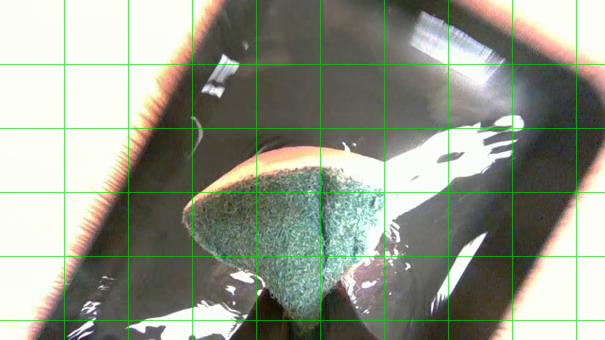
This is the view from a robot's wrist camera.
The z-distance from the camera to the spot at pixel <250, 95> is 18 centimeters.
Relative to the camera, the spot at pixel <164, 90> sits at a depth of 18 centimeters.
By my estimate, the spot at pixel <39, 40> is 17 centimeters from the camera.
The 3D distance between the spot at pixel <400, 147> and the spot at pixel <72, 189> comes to 19 centimeters.
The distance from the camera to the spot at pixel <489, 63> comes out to 17 centimeters.
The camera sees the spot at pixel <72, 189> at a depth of 18 centimeters.
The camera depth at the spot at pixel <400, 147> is 18 centimeters.
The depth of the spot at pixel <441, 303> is 18 centimeters.
